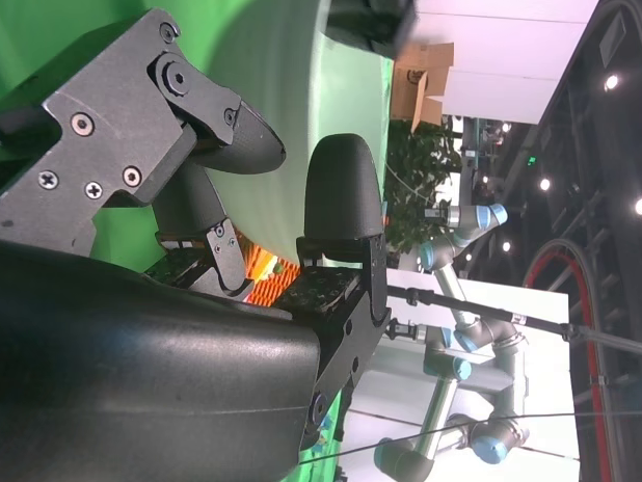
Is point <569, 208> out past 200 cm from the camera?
Yes
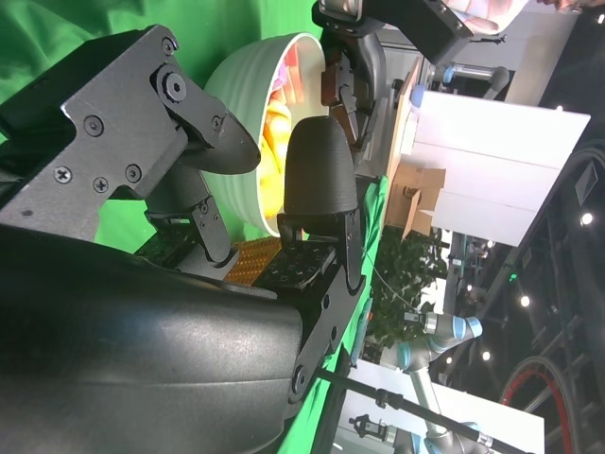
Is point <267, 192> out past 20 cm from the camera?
Yes
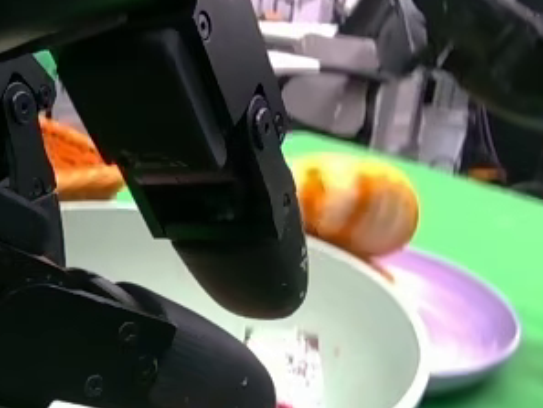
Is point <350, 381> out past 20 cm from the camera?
Yes
